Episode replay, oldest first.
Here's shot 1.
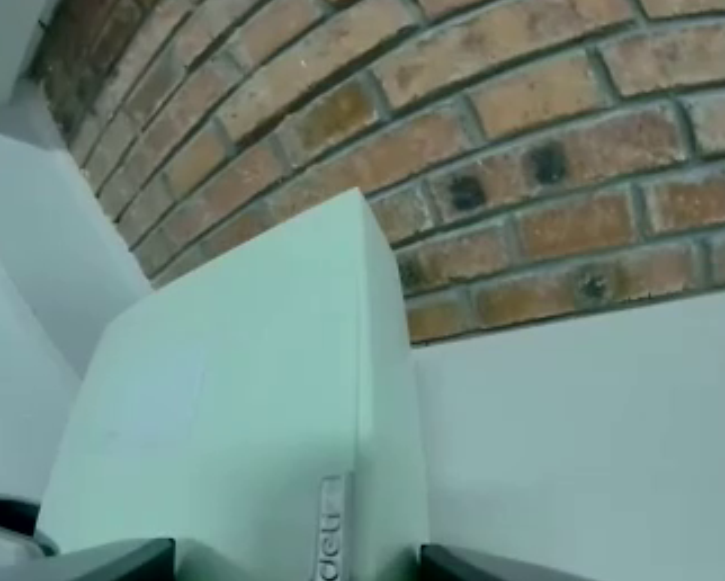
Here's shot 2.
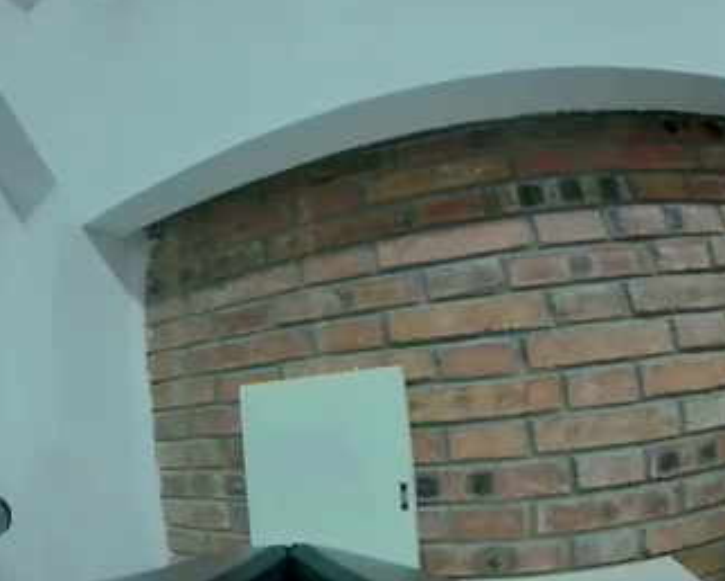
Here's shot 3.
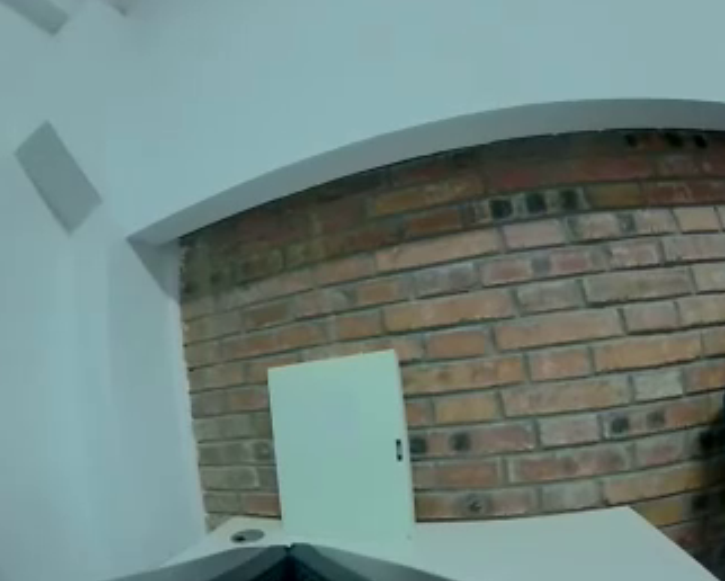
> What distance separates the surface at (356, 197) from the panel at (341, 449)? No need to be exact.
Looks like 49 cm.
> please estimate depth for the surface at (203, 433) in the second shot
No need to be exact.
Around 52 cm.
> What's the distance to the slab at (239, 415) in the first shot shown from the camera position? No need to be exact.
9 cm or so.
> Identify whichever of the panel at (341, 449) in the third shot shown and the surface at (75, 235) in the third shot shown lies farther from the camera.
The surface at (75, 235) in the third shot shown is deeper.
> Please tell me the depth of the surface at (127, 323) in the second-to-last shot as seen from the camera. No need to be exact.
Roughly 57 cm from the viewpoint.
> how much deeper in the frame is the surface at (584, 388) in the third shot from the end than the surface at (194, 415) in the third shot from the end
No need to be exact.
Something like 16 cm.
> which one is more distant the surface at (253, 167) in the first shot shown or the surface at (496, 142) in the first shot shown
It would be the surface at (253, 167) in the first shot shown.
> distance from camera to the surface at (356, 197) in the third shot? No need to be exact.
Roughly 71 cm.
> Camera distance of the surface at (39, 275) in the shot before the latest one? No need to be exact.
The depth is 45 cm.
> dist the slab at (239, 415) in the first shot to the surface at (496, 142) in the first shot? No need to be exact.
Just about 31 cm.
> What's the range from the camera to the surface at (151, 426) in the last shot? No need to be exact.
Approximately 57 cm.
